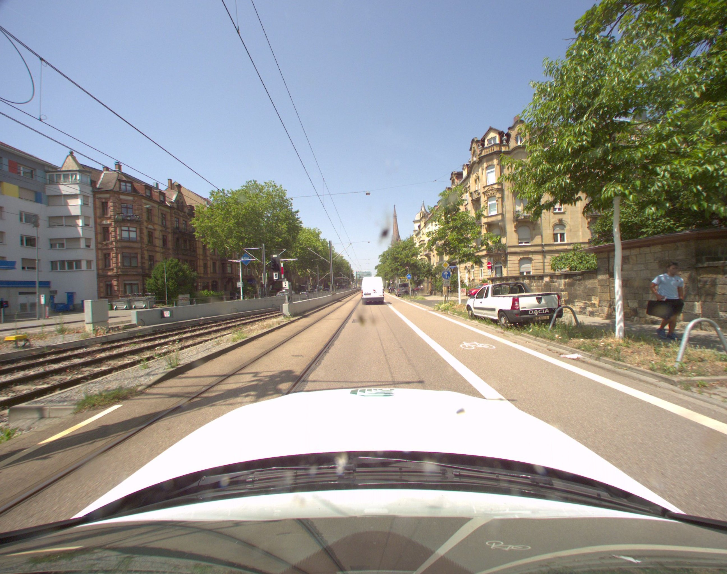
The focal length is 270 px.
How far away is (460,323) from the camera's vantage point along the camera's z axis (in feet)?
36.5

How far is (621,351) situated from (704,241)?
16.3ft

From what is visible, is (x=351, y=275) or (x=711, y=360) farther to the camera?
(x=351, y=275)

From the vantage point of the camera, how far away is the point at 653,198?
15.5ft

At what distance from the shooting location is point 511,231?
102 feet

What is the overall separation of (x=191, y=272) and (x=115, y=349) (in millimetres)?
44053

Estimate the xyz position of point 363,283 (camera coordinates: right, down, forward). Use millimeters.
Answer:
(-429, -138, 23724)

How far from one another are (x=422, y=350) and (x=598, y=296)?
826 cm

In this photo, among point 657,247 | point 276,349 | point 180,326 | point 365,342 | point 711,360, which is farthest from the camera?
point 180,326

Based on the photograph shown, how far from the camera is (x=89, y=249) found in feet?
117

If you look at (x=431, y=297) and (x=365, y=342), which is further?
(x=431, y=297)

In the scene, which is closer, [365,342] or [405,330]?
[365,342]

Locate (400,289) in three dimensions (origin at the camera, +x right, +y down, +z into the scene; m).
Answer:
(4.62, 0.62, 39.30)

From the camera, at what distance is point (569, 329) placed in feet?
24.0

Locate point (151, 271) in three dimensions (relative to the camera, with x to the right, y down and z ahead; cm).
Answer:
(-3192, -202, 3994)

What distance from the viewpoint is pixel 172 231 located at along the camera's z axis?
146ft

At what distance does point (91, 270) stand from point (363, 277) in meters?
38.0

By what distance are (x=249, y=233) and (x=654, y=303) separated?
155 feet

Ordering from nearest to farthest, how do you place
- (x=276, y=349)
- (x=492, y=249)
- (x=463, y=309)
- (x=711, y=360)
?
(x=711, y=360), (x=276, y=349), (x=463, y=309), (x=492, y=249)

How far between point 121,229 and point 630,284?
50252 millimetres

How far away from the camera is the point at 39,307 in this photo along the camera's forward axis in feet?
111

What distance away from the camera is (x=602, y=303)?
32.6ft

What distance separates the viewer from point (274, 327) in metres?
10.4
